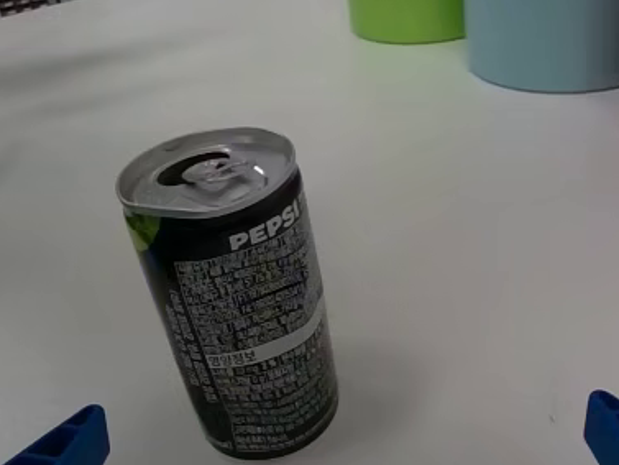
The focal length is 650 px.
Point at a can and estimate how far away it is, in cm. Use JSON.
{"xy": [235, 296], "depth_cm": 18.7}
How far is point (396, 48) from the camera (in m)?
0.585
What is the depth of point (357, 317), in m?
0.283
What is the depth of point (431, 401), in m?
0.239
